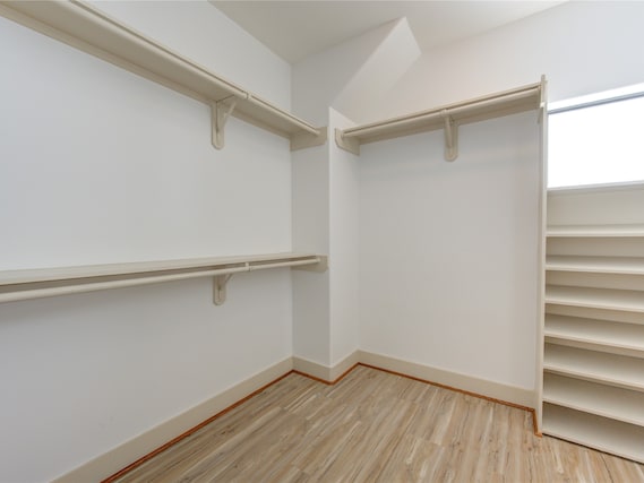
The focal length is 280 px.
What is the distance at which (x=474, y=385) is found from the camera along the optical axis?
200cm

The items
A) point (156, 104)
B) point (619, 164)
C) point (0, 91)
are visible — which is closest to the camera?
point (0, 91)

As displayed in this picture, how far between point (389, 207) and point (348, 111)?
2.89ft

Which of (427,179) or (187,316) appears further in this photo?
(427,179)

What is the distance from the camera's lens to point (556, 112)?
1.92 metres

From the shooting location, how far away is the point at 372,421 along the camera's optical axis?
174 cm

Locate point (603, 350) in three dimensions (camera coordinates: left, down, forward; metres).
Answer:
(-1.63, 0.63, 1.60)

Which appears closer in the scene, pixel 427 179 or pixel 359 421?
pixel 359 421

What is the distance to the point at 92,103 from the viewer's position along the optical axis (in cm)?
127

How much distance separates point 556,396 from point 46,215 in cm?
268

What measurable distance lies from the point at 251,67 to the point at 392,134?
1186 millimetres

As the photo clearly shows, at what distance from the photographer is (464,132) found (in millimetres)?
2026

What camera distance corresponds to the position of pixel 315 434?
1628mm

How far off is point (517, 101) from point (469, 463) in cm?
211

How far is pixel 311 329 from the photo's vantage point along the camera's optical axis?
230 centimetres

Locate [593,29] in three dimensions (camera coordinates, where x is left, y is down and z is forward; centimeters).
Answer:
(-167, -130, 170)

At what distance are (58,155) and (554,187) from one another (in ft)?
8.67

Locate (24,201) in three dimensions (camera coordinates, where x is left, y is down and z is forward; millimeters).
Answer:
(1159, -155, 1104)

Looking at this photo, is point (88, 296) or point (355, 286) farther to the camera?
point (355, 286)

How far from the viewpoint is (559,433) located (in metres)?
1.55

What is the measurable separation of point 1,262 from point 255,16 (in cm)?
194

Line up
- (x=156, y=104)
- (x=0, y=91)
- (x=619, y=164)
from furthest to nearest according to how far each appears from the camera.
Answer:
(x=619, y=164)
(x=156, y=104)
(x=0, y=91)

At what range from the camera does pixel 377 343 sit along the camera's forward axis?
8.04ft
